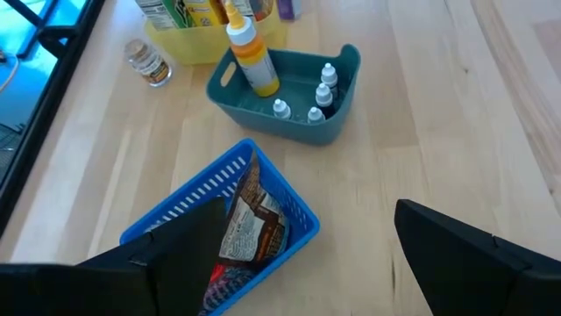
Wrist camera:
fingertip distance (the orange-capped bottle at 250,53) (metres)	0.237
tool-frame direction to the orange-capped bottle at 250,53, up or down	up
